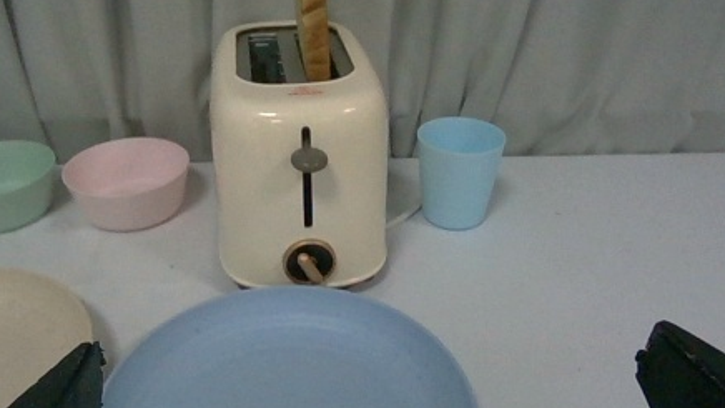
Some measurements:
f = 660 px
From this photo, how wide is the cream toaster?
Roughly 0.126 metres.
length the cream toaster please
Roughly 0.197 metres.
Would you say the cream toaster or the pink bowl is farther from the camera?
The pink bowl.
